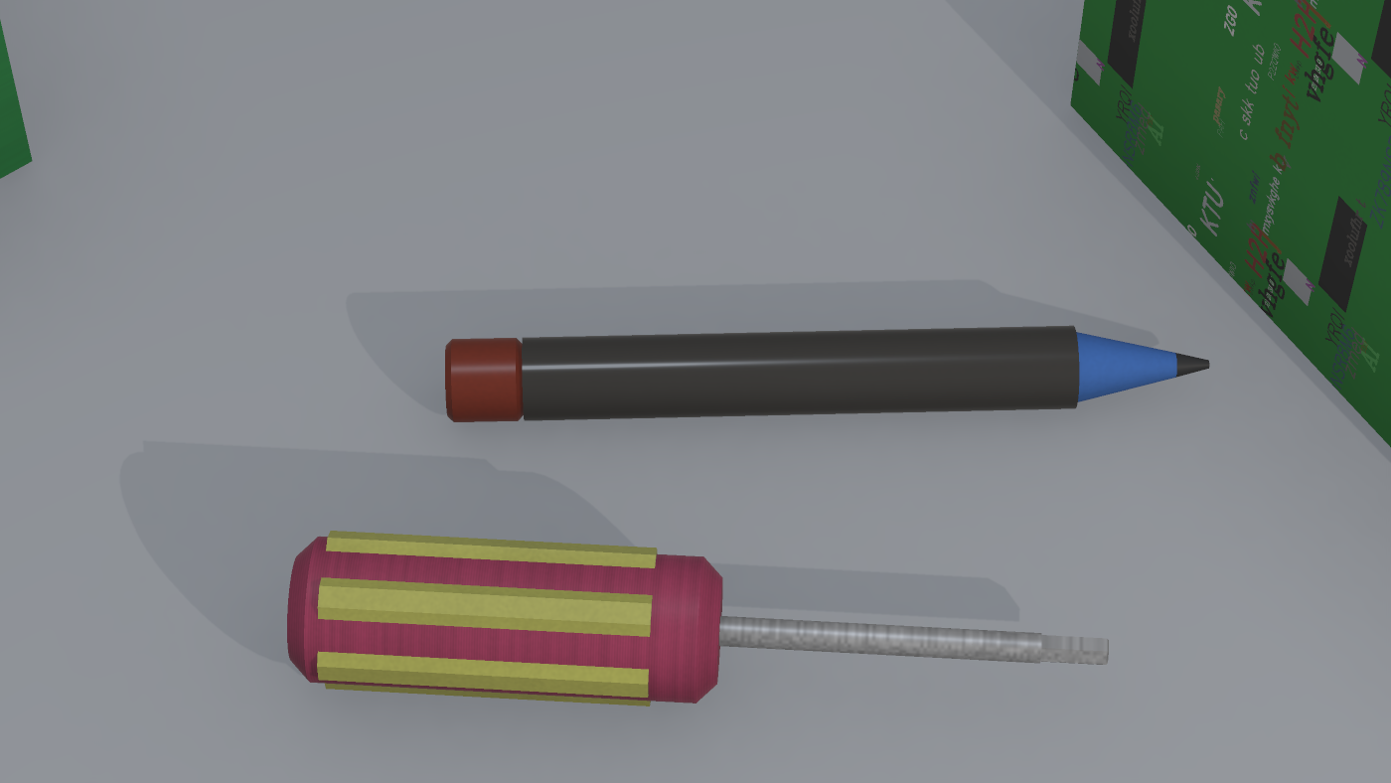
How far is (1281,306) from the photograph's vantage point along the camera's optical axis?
0.599 m

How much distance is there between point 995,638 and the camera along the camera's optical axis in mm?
553

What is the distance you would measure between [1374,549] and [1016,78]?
0.108m

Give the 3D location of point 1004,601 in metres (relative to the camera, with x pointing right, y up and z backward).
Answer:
(0.048, -0.032, -0.574)

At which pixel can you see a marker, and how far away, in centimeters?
(794, 373), 58.4 centimeters

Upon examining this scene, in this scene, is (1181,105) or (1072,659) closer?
(1072,659)

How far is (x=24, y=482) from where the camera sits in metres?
0.586

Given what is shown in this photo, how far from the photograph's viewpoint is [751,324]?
60.4 cm

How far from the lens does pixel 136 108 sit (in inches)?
24.79

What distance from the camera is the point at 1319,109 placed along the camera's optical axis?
55.9 centimetres

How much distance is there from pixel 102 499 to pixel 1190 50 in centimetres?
18.5

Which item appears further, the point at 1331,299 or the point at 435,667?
the point at 1331,299

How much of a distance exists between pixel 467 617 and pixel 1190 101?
0.478ft

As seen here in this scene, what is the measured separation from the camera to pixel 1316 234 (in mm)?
578

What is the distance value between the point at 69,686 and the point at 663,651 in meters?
0.093

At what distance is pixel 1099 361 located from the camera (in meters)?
0.586

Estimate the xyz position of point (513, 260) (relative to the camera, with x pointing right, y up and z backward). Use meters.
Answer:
(-0.030, 0.022, -0.611)
